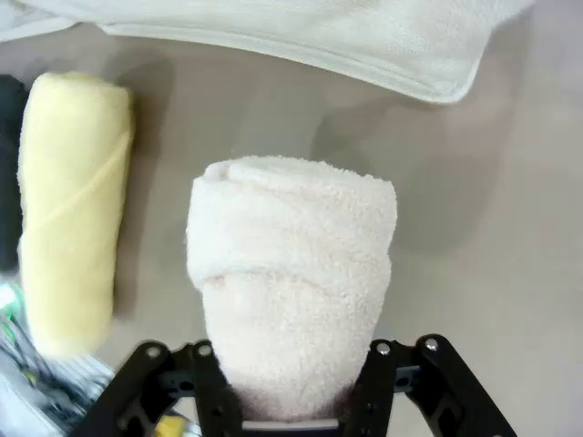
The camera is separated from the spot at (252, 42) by 17.3cm.
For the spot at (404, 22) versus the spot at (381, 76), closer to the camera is the spot at (404, 22).
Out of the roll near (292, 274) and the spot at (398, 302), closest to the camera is the roll near (292, 274).
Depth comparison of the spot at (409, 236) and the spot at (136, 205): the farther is the spot at (136, 205).
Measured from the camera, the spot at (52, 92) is 15.0cm away.
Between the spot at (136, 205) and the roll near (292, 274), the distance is 18.3cm.
